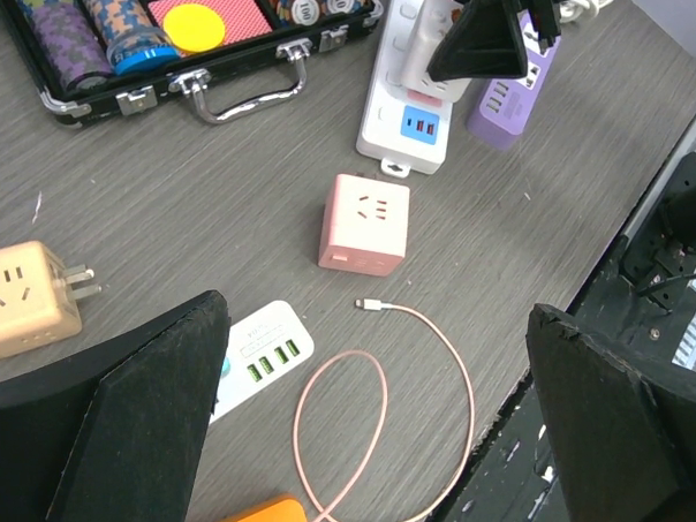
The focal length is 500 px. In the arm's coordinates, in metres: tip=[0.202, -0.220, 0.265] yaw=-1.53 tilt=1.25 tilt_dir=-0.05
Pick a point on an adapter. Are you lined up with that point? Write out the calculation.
Adapter: pixel (6, 293)
Where the gripper would land if lowered straight down: (295, 386)
Gap right in the image ≈ -0.181 m
Gap up in the image ≈ 0.043 m
Image right, in the arm's axes = (cos(yaw), sin(yaw)) = (cos(-1.53), sin(-1.53)) = (0.041, -0.999)
Image up, in the arm's axes = (-sin(yaw), cos(yaw)) = (0.999, 0.041)
Move = gap right × image right + gap up × image up = -0.181 × (0.041, -0.999) + 0.043 × (0.999, 0.041) = (0.036, 0.183) m
Goal = tip + move = (0.202, -0.220) + (0.036, 0.183) = (0.238, -0.037) m
Length of the move = √(0.036² + 0.183²) = 0.187 m
Lined up (within 0.02 m)? 0.187 ≥ 0.02, so no
